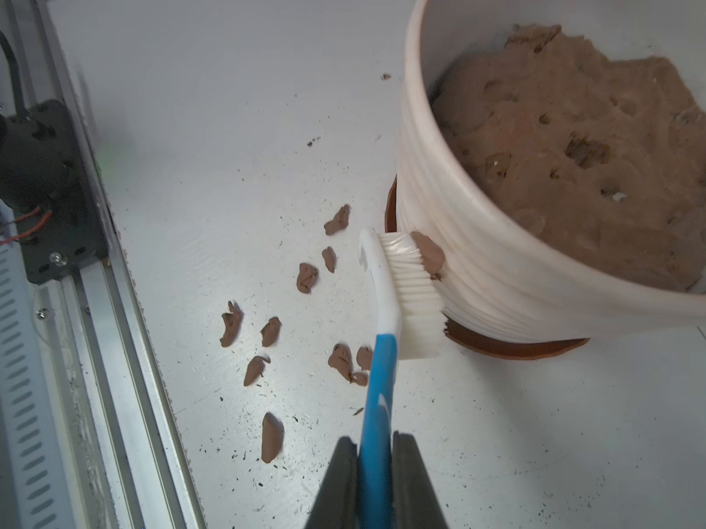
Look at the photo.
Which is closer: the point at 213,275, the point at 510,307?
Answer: The point at 510,307
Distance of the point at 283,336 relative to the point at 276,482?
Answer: Approximately 4.2 inches
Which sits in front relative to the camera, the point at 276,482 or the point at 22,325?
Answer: The point at 276,482
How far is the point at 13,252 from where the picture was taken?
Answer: Approximately 11.3 inches
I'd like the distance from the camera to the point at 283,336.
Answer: Approximately 10.2 inches
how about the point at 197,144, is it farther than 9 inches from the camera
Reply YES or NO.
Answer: YES
